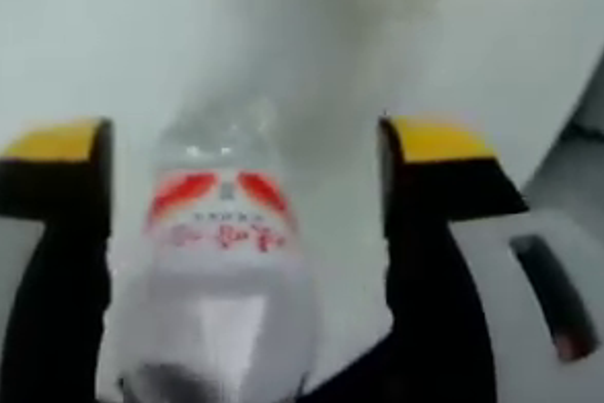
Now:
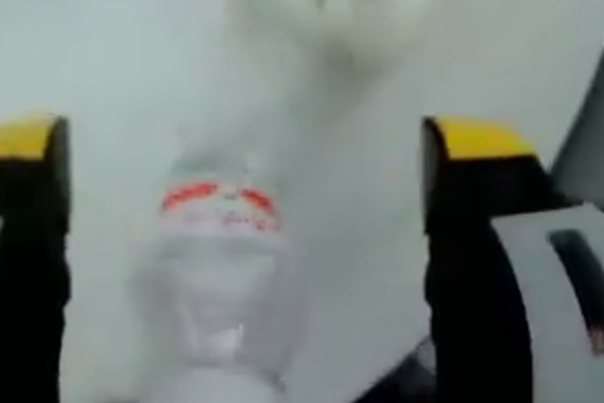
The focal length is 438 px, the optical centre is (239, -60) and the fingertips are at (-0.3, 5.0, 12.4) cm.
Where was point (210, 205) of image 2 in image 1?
[205, 210]
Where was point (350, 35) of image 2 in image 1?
out of view
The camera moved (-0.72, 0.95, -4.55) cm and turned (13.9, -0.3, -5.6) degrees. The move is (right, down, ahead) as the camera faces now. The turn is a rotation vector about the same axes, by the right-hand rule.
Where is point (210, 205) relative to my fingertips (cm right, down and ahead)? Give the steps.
Same point in image 1: (205, 210)
Lens distortion: noticeable, but triangulation still works here
Corrected for the turn = (205, 210) rotated by (-13.9, 0.3, 5.6) degrees = (163, 380)
Disparity in y = 380 - 205 = 175 px
Pixels from centre = 380 - (-60) = 440 px
Depth = (focal length * move down - pixels from centre * move ahead) / disparity = (438 * 0.95 - 440 * (-4.55)) / 175 = (416.1 - (-2002)) / 175 = 2418.1 / 175 = 13.8 cm
Right of the camera ~ -1.0 cm
Down from the camera ~ 9.6 cm
From the fingertips = (right, down, depth) - fingertips = (-1.0, 9.6, 13.8) - (-0.3, 5.0, 12.4) = (-0.7, 4.6, 1.4) cm
If I closed now, would that point be between the fingertips? no
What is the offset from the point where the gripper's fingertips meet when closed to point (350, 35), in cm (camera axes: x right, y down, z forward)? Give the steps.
Same point in image 1: out of view, so can't triangulate
Depth by eye ~ 18.0 cm
Right of the camera ~ 4.8 cm
Down from the camera ~ 4.1 cm
From the fingertips = (right, down, depth) - fingertips = (4.8, 4.1, 18.0) - (-0.3, 5.0, 12.4) = (5.1, -0.9, 5.6) cm
If I closed now, would that point be between the fingertips? no
